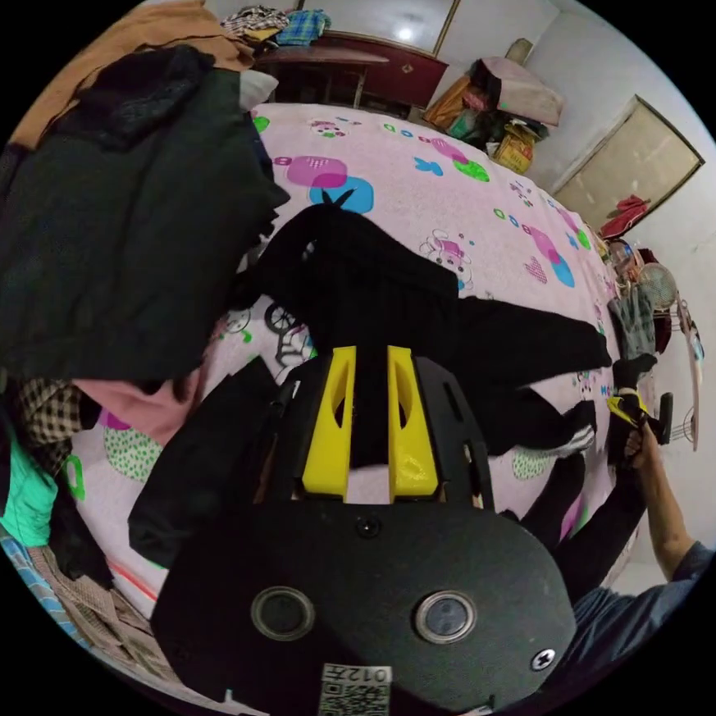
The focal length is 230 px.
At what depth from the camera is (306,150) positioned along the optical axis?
13.91 inches

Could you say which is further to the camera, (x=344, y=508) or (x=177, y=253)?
(x=177, y=253)

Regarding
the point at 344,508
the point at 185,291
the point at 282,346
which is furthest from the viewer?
the point at 282,346

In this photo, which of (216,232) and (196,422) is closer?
(216,232)

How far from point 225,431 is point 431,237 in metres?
0.41

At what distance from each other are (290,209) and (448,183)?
36.2 cm

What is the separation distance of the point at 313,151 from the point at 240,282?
1.208 feet

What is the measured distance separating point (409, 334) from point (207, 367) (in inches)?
9.87

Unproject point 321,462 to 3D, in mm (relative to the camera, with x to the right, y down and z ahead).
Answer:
(-11, 33, 69)

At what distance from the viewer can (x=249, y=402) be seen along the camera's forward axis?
0.22 metres

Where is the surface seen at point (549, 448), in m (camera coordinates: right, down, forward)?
(0.336, 0.161, 0.304)

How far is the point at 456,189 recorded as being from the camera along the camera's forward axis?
1.344 ft

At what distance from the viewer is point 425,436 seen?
0.08 m

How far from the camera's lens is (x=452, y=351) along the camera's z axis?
29.8 centimetres

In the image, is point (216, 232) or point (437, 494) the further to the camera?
point (216, 232)

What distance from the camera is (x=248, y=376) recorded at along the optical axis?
0.23 m

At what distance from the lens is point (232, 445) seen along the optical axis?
0.619 ft

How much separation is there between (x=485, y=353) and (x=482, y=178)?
1.708 feet

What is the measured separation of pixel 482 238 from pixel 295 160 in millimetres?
401

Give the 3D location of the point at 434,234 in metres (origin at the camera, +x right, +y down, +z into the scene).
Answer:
(0.133, -0.215, 0.355)

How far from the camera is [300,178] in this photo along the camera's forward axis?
0.33 meters

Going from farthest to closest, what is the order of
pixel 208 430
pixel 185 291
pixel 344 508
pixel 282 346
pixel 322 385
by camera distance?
pixel 282 346 > pixel 208 430 > pixel 185 291 > pixel 322 385 > pixel 344 508

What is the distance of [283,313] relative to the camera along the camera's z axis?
0.898ft
